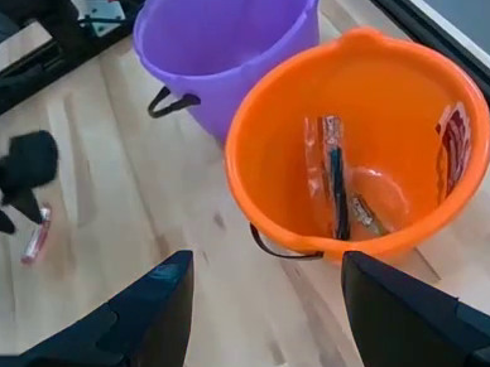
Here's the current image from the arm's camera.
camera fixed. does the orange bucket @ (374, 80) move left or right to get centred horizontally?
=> left
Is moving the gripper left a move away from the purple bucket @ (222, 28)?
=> no
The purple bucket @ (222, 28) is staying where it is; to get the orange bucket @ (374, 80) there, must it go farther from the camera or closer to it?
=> farther
